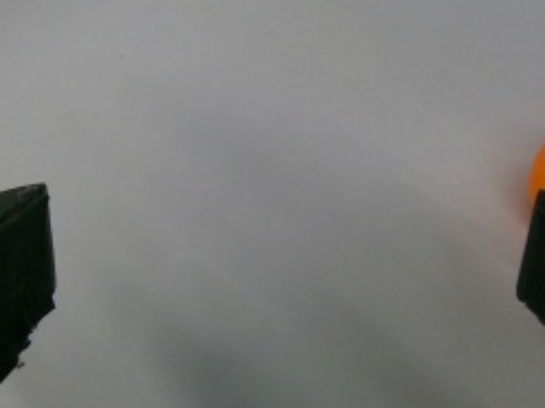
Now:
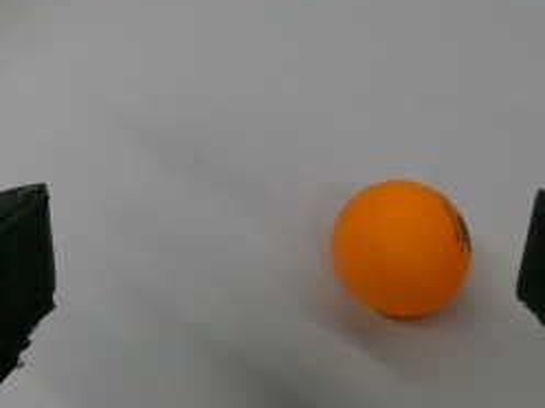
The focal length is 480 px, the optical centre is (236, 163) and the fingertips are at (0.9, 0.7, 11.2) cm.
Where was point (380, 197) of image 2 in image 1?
out of view
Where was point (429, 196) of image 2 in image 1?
out of view
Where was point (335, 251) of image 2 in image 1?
[534, 185]
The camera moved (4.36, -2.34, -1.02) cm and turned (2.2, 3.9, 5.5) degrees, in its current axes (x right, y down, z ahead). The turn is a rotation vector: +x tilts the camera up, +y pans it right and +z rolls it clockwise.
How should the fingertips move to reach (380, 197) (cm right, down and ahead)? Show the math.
Match in image 1: out of view, so can't triangulate
Estimated depth ≈ 14.0 cm
Right of the camera = (x - centre x) · depth / focal length = (380 - 236) · 14.0 / 480 = 4.2 cm
Down from the camera = (y - centre y) · depth / focal length = (197 - 163) · 14.0 / 480 = 1.0 cm
From the fingertips = (right, down, depth) - fingertips = (4.2, 1.0, 14.0) - (0.9, 0.7, 11.2) = (3.3, 0.3, 2.8) cm
Would closing now pinch that exact spot? no
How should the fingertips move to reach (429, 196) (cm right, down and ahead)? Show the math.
Match in image 1: out of view, so can't triangulate
Estimated depth ≈ 13.7 cm
Right of the camera = (x - centre x) · depth / focal length = (429 - 236) · 13.7 / 480 = 5.5 cm
Down from the camera = (y - centre y) · depth / focal length = (196 - 163) · 13.7 / 480 = 0.9 cm
From the fingertips = (right, down, depth) - fingertips = (5.5, 0.9, 13.7) - (0.9, 0.7, 11.2) = (4.6, 0.2, 2.5) cm
Would closing now pinch that exact spot? no
